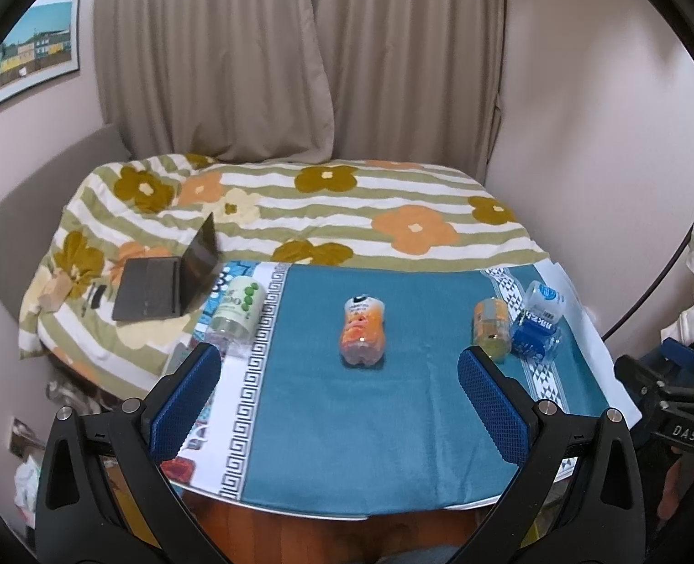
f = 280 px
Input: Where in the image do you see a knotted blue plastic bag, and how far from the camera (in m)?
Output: Knotted blue plastic bag not visible
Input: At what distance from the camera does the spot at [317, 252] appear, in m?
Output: 0.839 meters
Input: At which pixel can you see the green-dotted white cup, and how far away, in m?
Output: [236, 308], 0.365 meters
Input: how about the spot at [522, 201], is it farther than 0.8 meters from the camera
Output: Yes
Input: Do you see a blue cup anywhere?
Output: Yes
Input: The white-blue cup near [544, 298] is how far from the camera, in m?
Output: 0.399 meters
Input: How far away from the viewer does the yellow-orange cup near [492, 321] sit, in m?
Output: 0.365 meters
